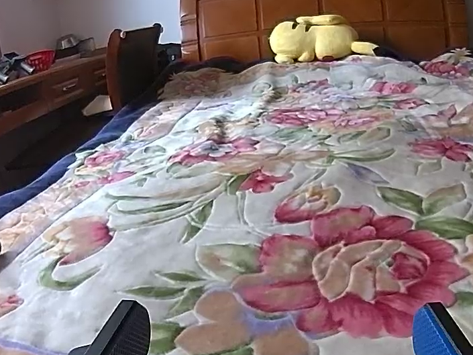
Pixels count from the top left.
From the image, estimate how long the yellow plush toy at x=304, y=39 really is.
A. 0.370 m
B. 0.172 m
A. 0.370 m
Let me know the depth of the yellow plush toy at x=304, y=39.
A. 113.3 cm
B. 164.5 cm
B. 164.5 cm
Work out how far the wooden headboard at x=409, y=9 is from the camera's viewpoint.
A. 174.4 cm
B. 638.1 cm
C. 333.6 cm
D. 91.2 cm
A. 174.4 cm
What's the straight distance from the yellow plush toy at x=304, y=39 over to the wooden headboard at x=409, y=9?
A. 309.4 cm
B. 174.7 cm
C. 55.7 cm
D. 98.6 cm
C. 55.7 cm
